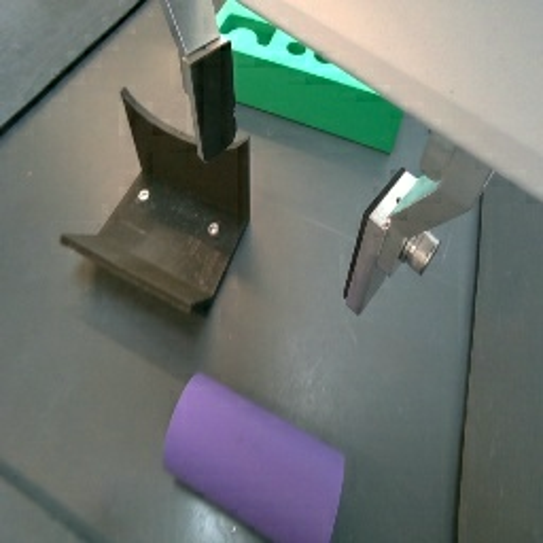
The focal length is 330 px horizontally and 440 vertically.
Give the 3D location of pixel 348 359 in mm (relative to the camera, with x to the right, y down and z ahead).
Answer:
(66, 53, 263)

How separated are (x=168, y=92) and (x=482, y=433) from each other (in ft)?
1.337

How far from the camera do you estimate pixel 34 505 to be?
204mm

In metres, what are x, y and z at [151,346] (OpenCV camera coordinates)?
(-0.091, 0.045, 0.263)

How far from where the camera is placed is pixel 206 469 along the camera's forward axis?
186mm

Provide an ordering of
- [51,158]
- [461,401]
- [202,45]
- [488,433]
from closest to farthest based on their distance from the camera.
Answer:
[202,45], [488,433], [461,401], [51,158]

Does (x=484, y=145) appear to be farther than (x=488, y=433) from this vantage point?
No

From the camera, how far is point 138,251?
11.55 inches

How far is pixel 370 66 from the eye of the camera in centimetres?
7.2

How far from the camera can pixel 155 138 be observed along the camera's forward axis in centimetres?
29.8

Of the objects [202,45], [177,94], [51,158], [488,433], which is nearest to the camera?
[202,45]

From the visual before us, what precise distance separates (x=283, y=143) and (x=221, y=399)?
0.796ft

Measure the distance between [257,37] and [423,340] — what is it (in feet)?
1.047

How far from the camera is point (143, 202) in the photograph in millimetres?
317

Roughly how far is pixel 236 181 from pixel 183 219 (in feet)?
0.199

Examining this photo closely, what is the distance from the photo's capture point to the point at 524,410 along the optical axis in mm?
214

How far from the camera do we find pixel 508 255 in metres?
0.281

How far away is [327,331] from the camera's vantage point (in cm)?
27.3

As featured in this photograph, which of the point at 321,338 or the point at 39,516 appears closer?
the point at 39,516

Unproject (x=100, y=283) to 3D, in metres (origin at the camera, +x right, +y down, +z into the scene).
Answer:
(-0.143, 0.008, 0.286)

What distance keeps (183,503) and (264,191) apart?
0.220 m

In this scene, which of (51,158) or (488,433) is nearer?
(488,433)

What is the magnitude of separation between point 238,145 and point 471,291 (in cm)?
22.6
